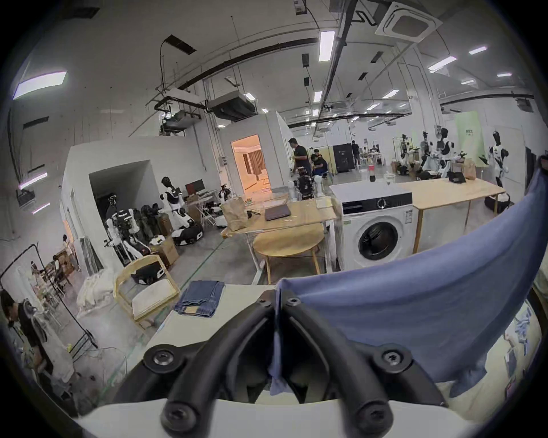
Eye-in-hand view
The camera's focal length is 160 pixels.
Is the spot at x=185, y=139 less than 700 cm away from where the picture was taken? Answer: Yep
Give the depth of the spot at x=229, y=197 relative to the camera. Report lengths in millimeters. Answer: Maybe 3589 mm.
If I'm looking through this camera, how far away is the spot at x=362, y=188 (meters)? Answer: Close to 1.189 m.
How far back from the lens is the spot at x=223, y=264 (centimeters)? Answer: The depth is 223.3 cm.
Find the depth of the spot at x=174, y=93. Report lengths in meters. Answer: 2.384 m.
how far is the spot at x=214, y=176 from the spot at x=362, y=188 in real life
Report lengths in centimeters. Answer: Just about 534.1 cm.
